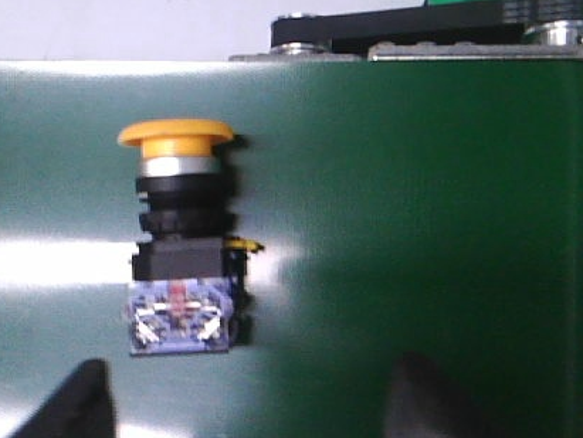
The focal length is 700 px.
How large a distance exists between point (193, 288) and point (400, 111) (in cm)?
9.7

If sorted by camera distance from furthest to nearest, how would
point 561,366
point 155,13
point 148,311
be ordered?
1. point 155,13
2. point 561,366
3. point 148,311

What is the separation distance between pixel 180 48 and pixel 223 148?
95 mm

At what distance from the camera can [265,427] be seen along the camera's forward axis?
0.242 meters

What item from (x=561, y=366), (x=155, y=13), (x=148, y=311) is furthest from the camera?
(x=155, y=13)

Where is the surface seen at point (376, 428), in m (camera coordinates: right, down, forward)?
(0.029, 0.071, 0.240)

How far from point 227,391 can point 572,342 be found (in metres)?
0.117

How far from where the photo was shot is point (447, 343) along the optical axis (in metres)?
0.241

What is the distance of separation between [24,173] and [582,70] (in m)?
0.200

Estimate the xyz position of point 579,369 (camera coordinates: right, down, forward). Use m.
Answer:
(0.095, 0.050, 0.238)

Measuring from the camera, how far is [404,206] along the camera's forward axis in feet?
0.804

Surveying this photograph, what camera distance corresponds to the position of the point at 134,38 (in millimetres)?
325

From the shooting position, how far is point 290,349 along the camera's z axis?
0.798ft

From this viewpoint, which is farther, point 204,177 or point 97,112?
point 97,112

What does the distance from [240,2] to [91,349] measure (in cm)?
17.3

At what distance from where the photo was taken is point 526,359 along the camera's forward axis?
23.9cm

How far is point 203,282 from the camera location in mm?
213

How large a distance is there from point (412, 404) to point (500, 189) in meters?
0.160

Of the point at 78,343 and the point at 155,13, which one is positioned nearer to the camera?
the point at 78,343

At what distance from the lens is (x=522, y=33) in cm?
25.6

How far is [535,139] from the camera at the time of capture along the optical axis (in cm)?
24.5

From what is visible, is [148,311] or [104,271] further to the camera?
[104,271]

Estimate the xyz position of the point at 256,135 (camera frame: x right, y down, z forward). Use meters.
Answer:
(-0.013, -0.030, 0.250)
